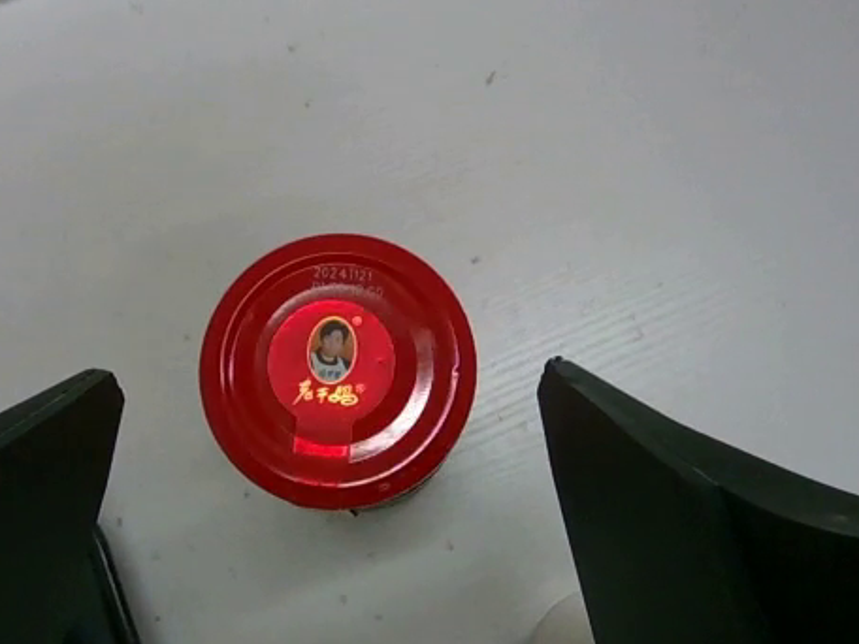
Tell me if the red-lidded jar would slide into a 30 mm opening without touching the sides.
No
